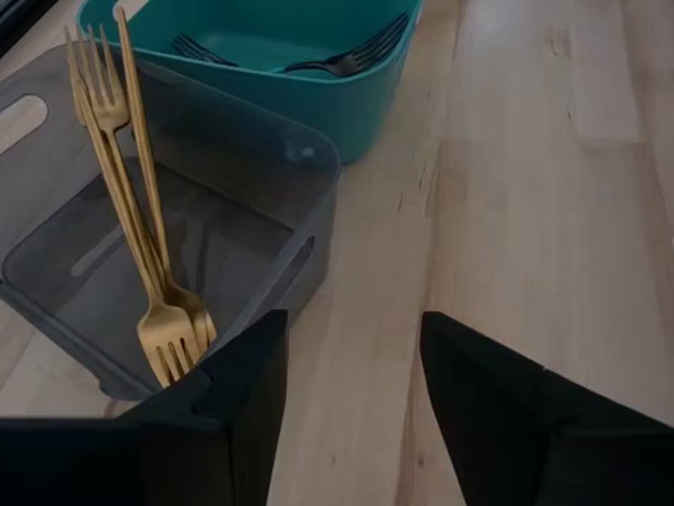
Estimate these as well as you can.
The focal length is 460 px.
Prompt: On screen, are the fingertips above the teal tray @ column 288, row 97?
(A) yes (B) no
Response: (B) no

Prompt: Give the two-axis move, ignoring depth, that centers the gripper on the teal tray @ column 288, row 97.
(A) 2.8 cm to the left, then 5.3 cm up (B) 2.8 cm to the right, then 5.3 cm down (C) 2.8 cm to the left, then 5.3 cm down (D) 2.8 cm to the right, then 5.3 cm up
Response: (A) 2.8 cm to the left, then 5.3 cm up

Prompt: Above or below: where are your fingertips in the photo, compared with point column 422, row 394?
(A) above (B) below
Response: (A) above

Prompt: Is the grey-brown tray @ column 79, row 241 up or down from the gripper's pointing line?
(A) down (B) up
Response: (A) down

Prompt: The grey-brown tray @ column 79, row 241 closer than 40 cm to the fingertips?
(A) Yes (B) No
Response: (A) Yes

